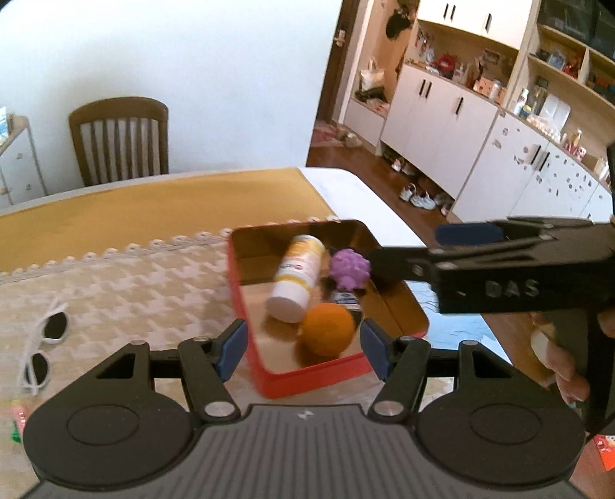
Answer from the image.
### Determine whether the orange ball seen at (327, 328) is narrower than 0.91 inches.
nope

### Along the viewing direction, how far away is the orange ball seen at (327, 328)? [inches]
Roughly 10.6 inches from the viewpoint.

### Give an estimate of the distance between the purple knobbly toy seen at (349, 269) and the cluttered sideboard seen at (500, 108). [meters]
Around 1.886 meters.

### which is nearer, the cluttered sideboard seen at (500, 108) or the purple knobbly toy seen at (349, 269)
The purple knobbly toy, by the look of it.

